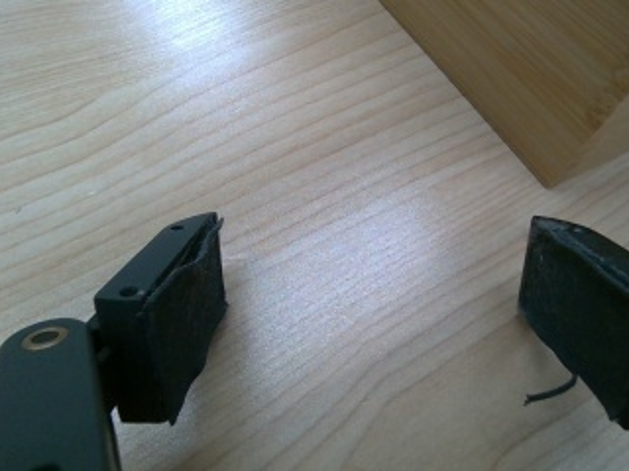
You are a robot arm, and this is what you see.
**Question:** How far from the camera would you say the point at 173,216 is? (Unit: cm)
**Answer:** The point at 173,216 has a depth from the camera of 12 centimetres.

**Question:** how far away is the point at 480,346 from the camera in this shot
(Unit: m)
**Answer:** From the lens, the point at 480,346 is about 0.10 metres away.

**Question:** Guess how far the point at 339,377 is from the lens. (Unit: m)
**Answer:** The camera sees the point at 339,377 at a depth of 0.10 metres.

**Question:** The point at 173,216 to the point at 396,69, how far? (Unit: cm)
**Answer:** In the real scene, the point at 173,216 and the point at 396,69 are separated by 9 centimetres, point to point.

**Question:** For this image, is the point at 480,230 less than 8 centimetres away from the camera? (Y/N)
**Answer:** N

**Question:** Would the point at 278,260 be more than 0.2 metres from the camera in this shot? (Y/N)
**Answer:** N

